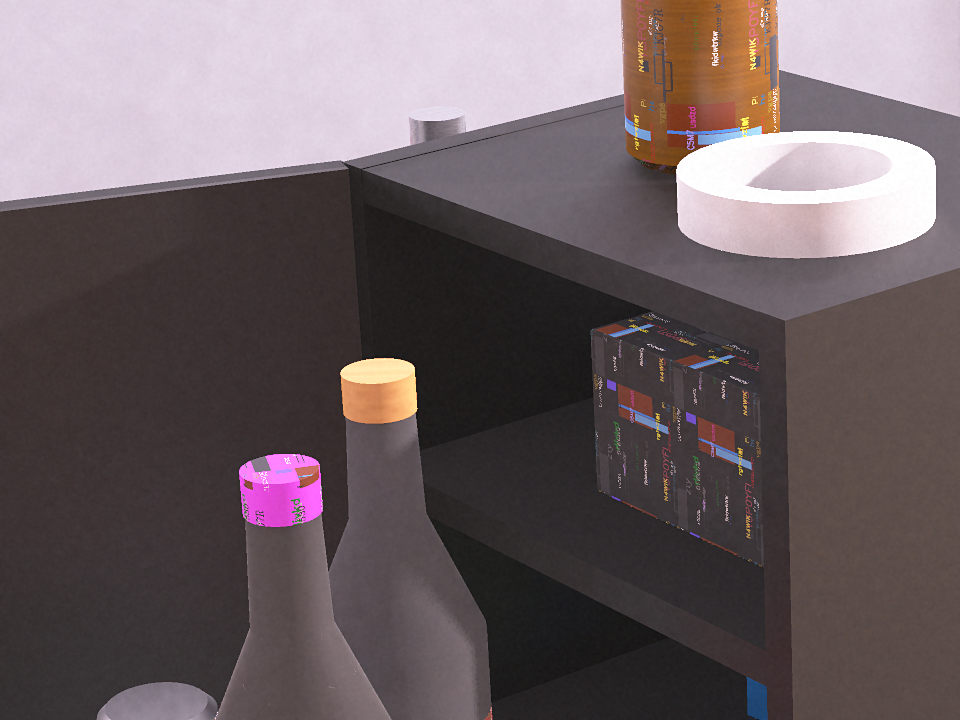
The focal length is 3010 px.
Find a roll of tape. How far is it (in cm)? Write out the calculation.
Position in the image: (806, 217)
Endpoints: (677, 194), (934, 194)
Span in the image = 934 - 677 = 257 px
Real span ≈ 11.0 cm
Depth = focal length × real span / span in the image = 3010 × 11.0 / 257 = 128.8 cm
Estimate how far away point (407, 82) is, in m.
3.87
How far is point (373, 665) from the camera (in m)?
1.22
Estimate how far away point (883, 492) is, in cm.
125.3
